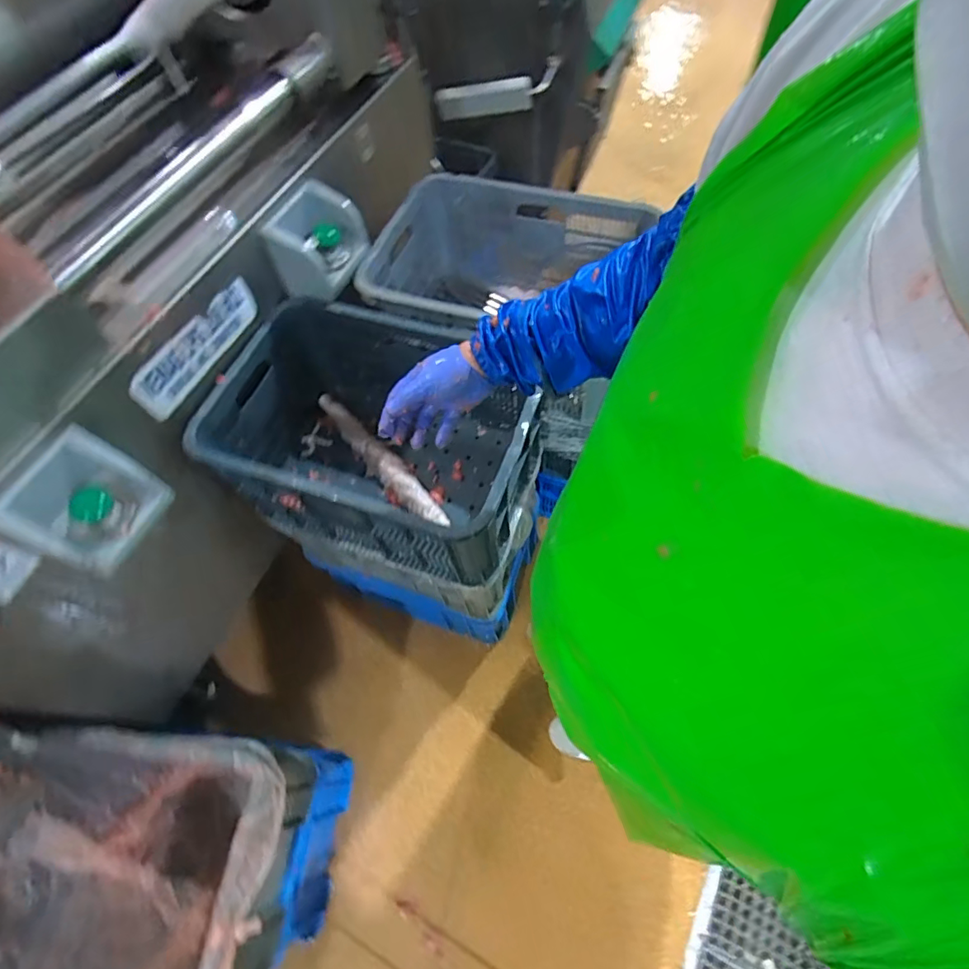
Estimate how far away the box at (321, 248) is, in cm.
92.3
